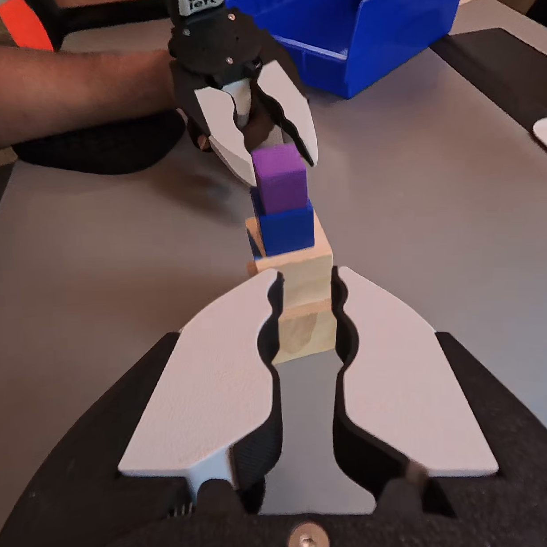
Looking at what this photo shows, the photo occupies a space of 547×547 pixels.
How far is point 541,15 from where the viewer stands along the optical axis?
1935mm

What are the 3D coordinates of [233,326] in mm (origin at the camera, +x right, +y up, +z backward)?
(-10, -15, -98)

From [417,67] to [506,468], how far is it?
0.57 meters

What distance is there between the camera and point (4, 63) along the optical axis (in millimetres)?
397

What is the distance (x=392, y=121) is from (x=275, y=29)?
0.894 ft

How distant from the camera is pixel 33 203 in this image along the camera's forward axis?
1.277ft

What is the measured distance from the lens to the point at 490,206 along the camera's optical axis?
1.017 feet

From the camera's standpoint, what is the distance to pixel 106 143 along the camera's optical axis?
1.360 feet

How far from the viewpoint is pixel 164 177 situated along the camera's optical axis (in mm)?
394

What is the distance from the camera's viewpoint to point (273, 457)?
7.4cm

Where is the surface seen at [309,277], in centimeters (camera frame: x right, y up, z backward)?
(2.0, -0.3, -18.8)

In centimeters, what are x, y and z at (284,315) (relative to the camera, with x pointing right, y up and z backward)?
(0.8, -2.5, -20.3)

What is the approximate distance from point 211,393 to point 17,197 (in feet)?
1.36

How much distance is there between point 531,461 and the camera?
0.06 meters

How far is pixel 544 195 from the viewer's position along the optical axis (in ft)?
1.02
